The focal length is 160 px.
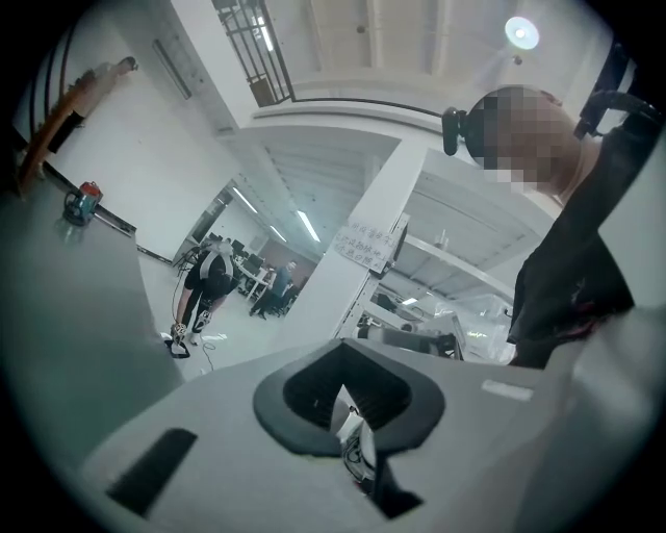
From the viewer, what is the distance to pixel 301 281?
4234 millimetres

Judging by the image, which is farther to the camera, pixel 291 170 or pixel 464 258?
pixel 291 170

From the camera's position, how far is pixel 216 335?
6.388 feet

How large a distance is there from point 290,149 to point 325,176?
2.283 ft

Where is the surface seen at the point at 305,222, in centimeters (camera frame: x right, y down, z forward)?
(-68.6, -91.6, 326.8)

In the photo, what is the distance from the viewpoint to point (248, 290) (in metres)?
4.37

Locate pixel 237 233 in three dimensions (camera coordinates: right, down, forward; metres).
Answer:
(-2.999, -0.942, 4.236)

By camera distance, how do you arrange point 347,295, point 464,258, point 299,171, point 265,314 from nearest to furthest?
point 347,295 → point 464,258 → point 299,171 → point 265,314

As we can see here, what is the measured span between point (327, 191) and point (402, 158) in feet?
6.22

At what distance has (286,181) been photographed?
9.651ft

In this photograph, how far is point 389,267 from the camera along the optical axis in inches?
30.00

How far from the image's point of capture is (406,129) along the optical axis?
1085 millimetres

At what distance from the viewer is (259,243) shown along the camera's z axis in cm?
461.4

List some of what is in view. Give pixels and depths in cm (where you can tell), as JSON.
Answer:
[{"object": "white pillar", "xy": [335, 277], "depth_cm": 73.2}, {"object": "standing person", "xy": [203, 286]}]

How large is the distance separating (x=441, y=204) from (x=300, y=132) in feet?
5.99

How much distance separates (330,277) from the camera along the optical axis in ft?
2.41

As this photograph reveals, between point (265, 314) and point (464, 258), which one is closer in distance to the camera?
point (464, 258)

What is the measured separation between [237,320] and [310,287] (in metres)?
3.03
